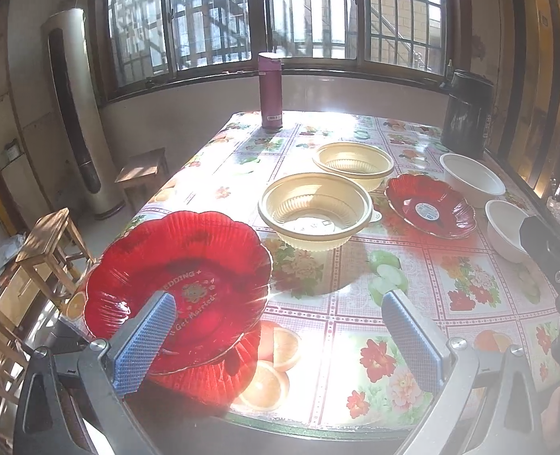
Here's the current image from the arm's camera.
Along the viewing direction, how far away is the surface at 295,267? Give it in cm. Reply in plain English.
27.7 cm or so.
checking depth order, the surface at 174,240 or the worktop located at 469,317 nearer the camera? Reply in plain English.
Looks like the worktop located at 469,317.
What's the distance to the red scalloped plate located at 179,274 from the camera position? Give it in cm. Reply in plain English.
Approximately 26.7 cm.
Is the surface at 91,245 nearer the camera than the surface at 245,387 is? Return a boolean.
False
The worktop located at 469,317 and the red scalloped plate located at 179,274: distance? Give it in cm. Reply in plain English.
It's about 33.5 cm.
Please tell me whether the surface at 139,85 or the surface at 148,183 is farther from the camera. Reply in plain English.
The surface at 139,85 is the more distant one.
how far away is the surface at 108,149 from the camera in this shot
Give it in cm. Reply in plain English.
Looks like 149.5 cm.
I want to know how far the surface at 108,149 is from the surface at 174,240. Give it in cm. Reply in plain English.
My estimate is 181.4 cm.
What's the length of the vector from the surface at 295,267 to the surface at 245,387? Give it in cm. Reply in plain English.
Best guess: 14.5 cm.
